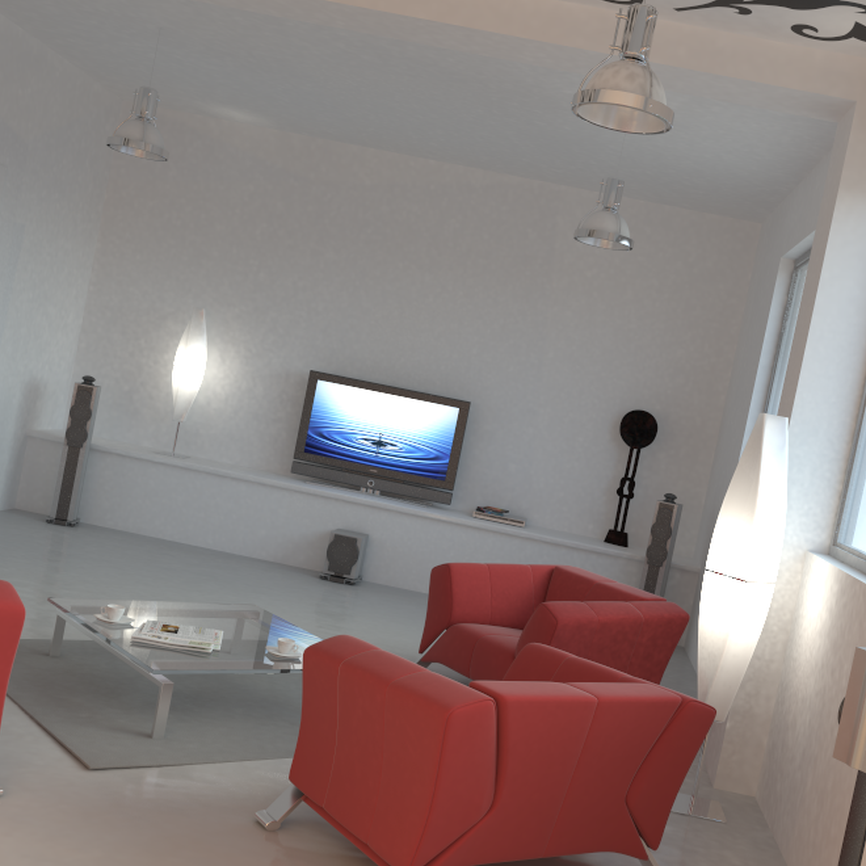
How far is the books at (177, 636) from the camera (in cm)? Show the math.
Opposite edges: (133, 631), (222, 641)
Physical size: about 39.5 cm
Size in pixels = sqrt((222 - 133)^2 + (641 - 631)^2) = 90 px
Focal length: about 1160 px
Distance = focal length * physical size / size in pixels = 1160 * 39.5 / 90 = 509.1 cm
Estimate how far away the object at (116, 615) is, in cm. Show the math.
Opposite edges: (95, 615), (133, 621)
Physical size: about 16.9 cm
Size in pixels = sqrt((133 - 95)^2 + (621 - 615)^2) = 38 px
Distance = focal length * physical size / size in pixels = 1160 * 16.9 / 38 = 515.9 cm
